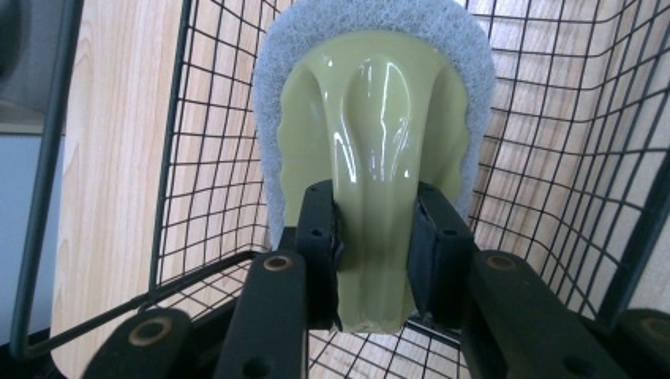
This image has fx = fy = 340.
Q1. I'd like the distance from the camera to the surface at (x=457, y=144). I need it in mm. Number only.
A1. 95

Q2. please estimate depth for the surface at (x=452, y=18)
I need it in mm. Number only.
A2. 90

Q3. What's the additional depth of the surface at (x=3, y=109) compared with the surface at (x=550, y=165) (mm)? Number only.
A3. 1018

